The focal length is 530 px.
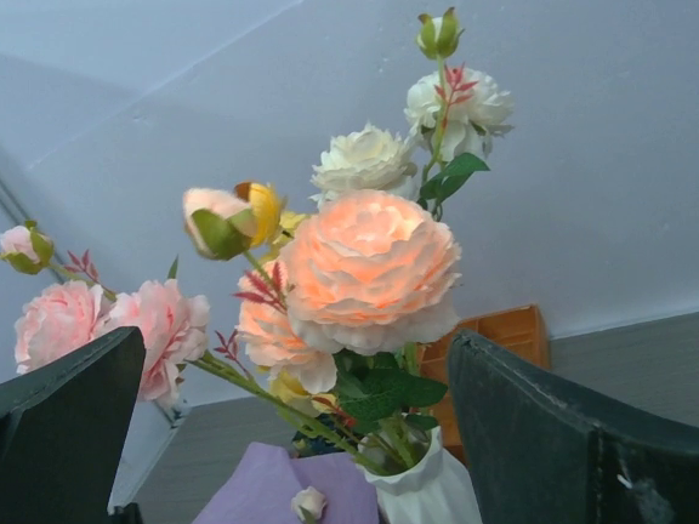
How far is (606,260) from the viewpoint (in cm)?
75.1

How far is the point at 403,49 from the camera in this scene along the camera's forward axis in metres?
0.680

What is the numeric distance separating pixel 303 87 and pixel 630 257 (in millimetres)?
501

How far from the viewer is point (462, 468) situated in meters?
0.416

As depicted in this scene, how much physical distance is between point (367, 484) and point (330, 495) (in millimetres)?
59

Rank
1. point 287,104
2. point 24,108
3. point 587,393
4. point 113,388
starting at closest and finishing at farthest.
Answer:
point 587,393, point 113,388, point 287,104, point 24,108

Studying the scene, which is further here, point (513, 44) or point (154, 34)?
point (154, 34)

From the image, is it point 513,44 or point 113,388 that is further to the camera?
point 513,44

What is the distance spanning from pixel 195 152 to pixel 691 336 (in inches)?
29.02

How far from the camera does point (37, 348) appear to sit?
0.940ft

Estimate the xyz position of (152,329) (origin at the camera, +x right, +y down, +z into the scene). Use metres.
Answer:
(-0.113, 0.038, 0.290)

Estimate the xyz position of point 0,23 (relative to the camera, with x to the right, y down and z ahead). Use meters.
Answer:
(-0.560, -0.384, 0.797)

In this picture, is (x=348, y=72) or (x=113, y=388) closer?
(x=113, y=388)

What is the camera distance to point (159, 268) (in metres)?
0.963

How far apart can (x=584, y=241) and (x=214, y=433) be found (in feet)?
2.367

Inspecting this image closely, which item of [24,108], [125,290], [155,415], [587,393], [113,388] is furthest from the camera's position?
[155,415]

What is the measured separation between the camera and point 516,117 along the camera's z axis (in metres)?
0.687

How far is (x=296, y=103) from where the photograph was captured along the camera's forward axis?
0.749 meters

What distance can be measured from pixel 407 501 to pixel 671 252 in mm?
537

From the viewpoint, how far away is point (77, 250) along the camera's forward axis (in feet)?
3.255

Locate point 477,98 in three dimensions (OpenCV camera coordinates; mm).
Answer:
(81, -105, 349)

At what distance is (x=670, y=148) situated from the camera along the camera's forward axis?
66.4 centimetres

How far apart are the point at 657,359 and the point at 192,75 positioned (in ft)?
2.417
